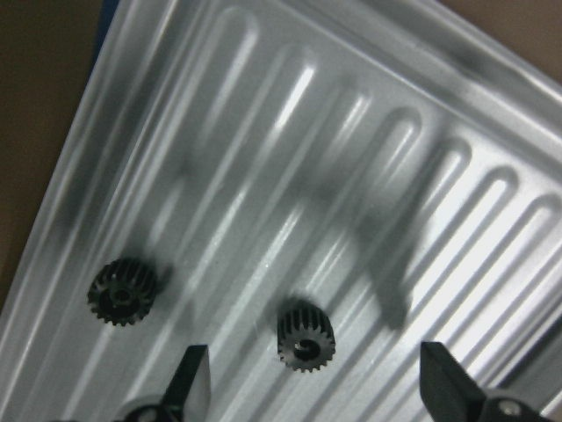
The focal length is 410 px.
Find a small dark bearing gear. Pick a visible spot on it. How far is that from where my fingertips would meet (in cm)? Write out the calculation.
Where the fingertips would meet: pixel (312, 358), depth ≈ 16.0 cm
Small dark bearing gear: pixel (121, 292), depth ≈ 14.6 cm
Ahead = object depth - fingertip depth = 14.6 - 16.0 = -1.4 cm
Right of the fingertips ≈ -6.9 cm
Down from the fingertips ≈ -2.9 cm
Total distance = √(ahead² + right² + down²) = √((-1.4)² + (-6.9)² + (-2.9)²) = 7.6 cm
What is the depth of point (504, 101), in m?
0.13
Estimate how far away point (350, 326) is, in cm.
16.1
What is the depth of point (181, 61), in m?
0.13
